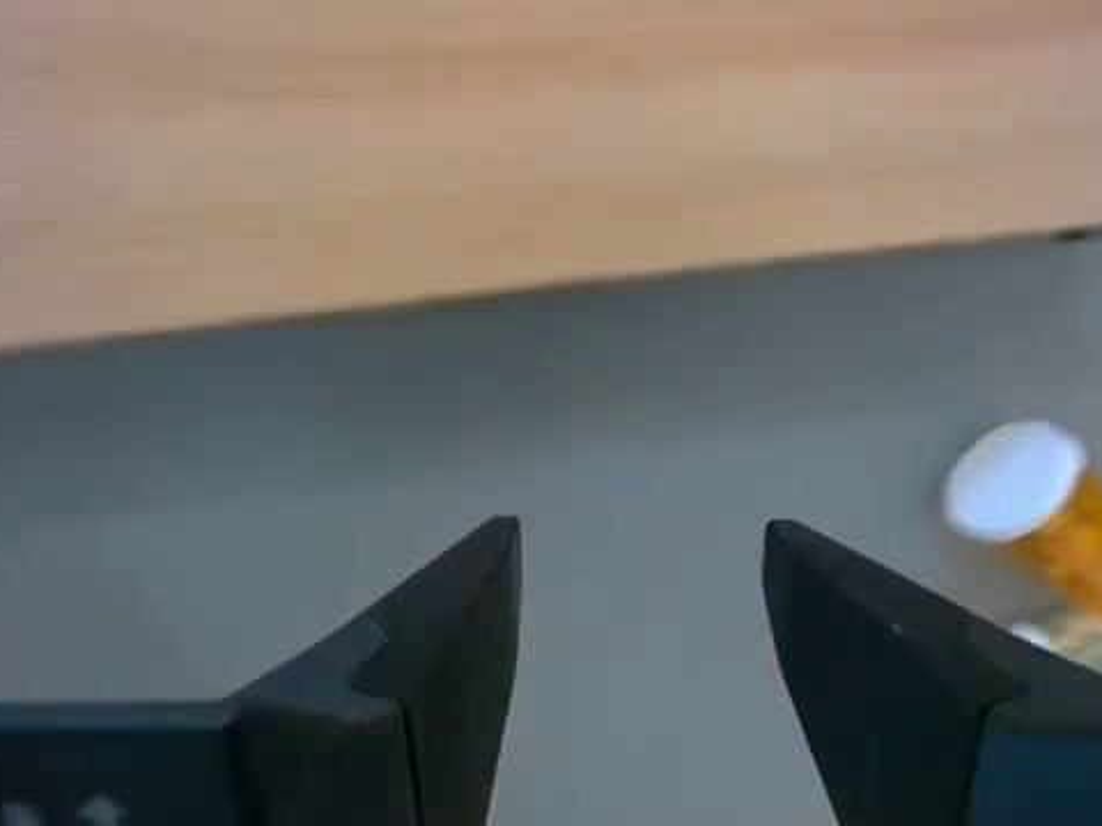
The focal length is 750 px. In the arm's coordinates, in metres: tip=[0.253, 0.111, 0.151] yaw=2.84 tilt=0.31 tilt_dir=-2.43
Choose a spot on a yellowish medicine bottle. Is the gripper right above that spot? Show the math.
Yellowish medicine bottle: pixel (1034, 505)
Going straight down, the gripper lands at: (537, 438)
Gap right in the picture ≈ 0.155 m
Gap up in the picture ≈ -0.020 m
Picture right, in the arm's axes = (cos(yaw), sin(yaw)) = (cos(2.84), sin(2.84)) = (-0.955, 0.297)
Picture up, in the arm's axes = (-sin(yaw), cos(yaw)) = (-0.297, -0.955)
Move = gap right × picture right + gap up × picture up = 0.155 × (-0.955, 0.297) + (-0.020) × (-0.297, -0.955) = (-0.142, 0.065) m
Target = tip + move = (0.253, 0.111) + (-0.142, 0.065) = (0.111, 0.176) m
Distance to move = √((-0.142)² + 0.065²) = 0.156 m
Lined up (within 0.02 m)? 0.156 ≥ 0.02, so no
